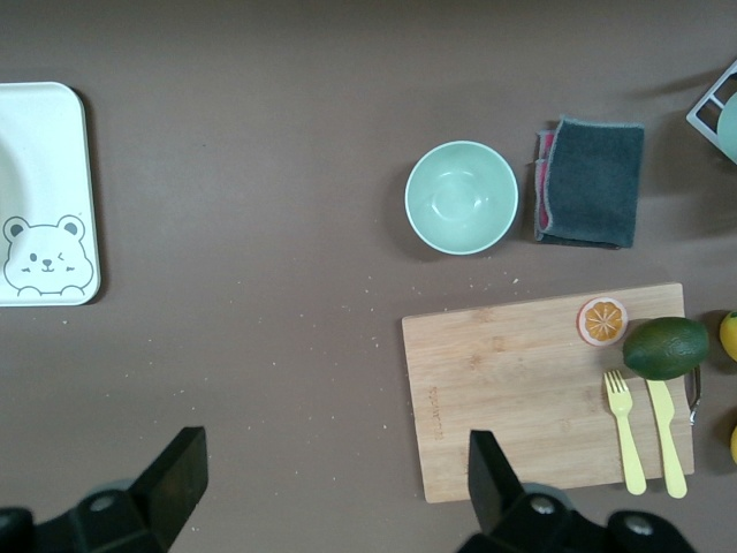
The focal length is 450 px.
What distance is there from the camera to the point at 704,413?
540 mm

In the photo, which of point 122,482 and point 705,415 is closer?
point 705,415

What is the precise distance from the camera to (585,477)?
0.543 m

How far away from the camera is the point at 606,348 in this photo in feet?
1.714

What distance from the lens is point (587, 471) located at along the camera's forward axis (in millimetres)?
542

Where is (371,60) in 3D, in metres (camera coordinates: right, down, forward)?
(0.000, -0.254, 0.517)

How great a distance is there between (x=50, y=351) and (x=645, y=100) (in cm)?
79.3

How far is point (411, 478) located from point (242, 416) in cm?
23.1

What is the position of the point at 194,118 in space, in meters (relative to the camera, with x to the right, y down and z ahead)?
(-0.213, -0.193, 0.533)

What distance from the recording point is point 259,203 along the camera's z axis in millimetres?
540

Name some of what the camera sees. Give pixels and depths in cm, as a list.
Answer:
- tray [46, 230]: 55.1 cm

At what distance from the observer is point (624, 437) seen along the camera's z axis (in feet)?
1.742

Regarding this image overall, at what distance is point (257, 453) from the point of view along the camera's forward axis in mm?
575

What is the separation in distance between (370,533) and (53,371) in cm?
46.4

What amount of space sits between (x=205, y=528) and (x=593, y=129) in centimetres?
69.3

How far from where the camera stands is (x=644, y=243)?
523mm

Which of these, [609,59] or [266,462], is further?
[266,462]
